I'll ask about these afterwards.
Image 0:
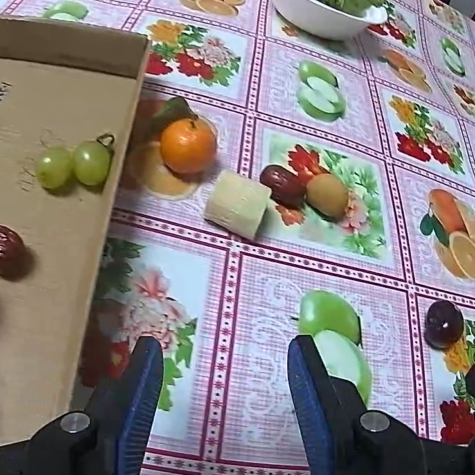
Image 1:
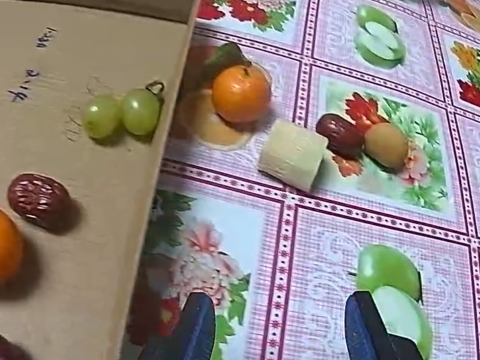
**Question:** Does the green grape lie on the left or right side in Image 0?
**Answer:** left

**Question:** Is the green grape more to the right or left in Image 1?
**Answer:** left

